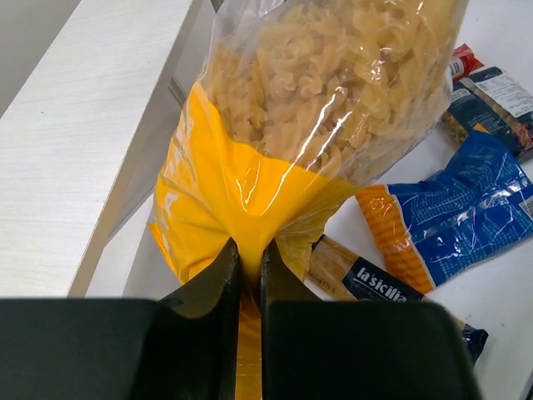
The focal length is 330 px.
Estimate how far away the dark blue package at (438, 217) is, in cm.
44.8
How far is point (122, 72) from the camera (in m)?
0.335
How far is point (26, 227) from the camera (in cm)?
26.4
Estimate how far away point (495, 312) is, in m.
0.444
